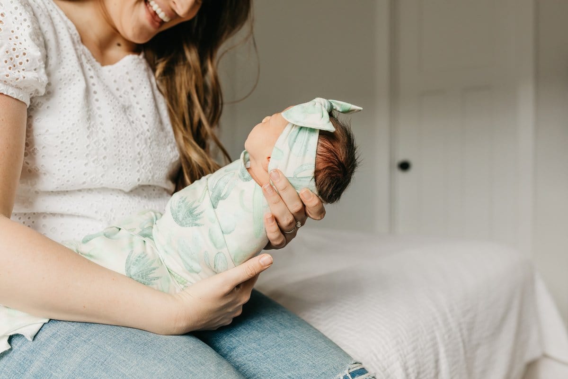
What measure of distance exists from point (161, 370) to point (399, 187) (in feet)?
9.56

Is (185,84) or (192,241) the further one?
(185,84)

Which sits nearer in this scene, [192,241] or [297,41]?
[192,241]

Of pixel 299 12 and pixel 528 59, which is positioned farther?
pixel 299 12

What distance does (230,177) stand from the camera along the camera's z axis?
2.62 ft

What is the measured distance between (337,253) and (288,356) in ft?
2.62

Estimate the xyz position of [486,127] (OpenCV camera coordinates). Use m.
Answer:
(1.26, -0.39, 3.02)

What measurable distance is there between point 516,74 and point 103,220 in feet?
8.86

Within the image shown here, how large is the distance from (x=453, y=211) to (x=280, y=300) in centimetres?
236

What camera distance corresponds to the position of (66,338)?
673 millimetres

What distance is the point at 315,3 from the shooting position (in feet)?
11.6

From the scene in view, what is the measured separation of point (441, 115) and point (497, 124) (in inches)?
14.1

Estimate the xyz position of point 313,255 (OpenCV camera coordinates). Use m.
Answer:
(0.09, 0.21, 1.53)

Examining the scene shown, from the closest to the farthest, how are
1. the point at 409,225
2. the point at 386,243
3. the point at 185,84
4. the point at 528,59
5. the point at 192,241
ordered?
the point at 192,241
the point at 185,84
the point at 386,243
the point at 528,59
the point at 409,225

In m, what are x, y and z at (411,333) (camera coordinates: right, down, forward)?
(0.26, 0.29, 0.99)

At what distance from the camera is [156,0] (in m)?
1.02

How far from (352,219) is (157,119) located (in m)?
2.62

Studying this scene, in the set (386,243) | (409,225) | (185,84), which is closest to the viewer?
(185,84)

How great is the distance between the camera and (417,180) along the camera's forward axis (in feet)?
10.8

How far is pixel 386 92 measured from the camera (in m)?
3.31

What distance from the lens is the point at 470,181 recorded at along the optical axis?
3094 millimetres

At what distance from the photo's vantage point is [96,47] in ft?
3.32

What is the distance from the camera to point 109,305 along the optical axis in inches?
26.8
